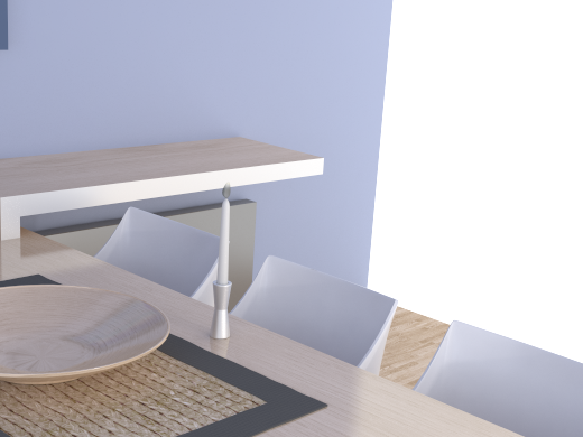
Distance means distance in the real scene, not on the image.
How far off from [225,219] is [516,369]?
71cm

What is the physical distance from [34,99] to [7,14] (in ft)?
1.03

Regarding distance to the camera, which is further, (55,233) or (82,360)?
(55,233)

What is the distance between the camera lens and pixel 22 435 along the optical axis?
170 cm

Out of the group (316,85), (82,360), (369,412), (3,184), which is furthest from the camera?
(316,85)

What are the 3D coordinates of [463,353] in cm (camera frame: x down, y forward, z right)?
(30, 217, 38)

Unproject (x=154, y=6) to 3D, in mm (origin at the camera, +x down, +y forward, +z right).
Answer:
(-746, 3567, -480)

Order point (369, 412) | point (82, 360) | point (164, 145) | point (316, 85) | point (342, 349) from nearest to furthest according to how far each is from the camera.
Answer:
point (369, 412), point (82, 360), point (342, 349), point (164, 145), point (316, 85)

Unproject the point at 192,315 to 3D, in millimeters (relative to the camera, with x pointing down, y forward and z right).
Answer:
(225, 2320, -229)

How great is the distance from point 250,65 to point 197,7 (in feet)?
1.15

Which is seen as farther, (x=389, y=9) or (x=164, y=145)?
(x=389, y=9)

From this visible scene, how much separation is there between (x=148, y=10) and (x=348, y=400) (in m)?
2.06

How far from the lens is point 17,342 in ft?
6.74

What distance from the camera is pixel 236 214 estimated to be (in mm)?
3959

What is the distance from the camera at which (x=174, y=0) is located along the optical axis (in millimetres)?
3623

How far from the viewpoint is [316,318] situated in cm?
252

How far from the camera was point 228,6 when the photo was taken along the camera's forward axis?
3805 millimetres

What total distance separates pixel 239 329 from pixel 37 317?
1.43ft

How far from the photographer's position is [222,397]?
1.89 meters

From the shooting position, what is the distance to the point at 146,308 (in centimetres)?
212

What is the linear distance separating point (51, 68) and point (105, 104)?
25cm

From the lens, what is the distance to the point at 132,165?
332 cm

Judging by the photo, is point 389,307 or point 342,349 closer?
point 389,307
